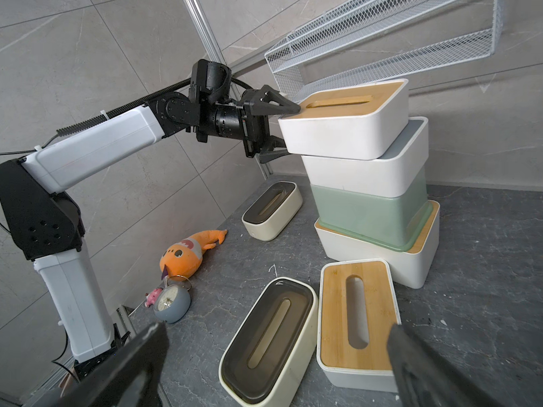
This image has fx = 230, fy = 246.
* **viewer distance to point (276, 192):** 73.3 cm
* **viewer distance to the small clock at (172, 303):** 58.7 cm
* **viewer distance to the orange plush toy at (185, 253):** 67.0 cm
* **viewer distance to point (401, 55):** 47.7 cm
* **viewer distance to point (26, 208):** 31.3 cm
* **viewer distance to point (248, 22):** 69.4 cm
